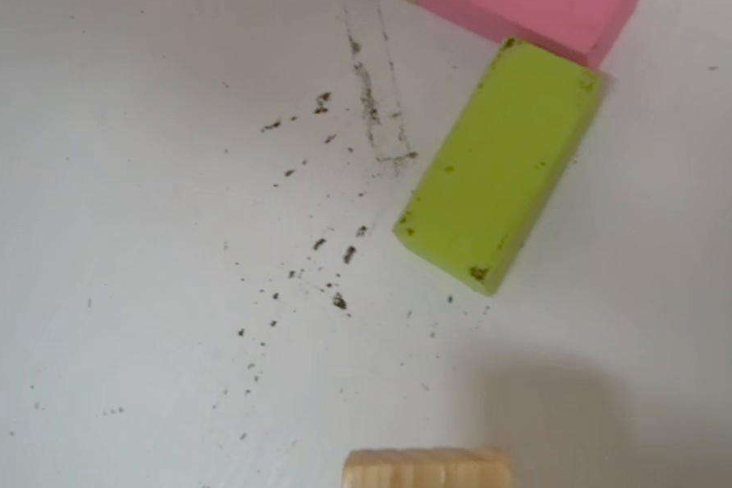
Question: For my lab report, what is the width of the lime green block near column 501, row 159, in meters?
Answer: 0.032

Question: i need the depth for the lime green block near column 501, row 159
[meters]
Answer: 0.148

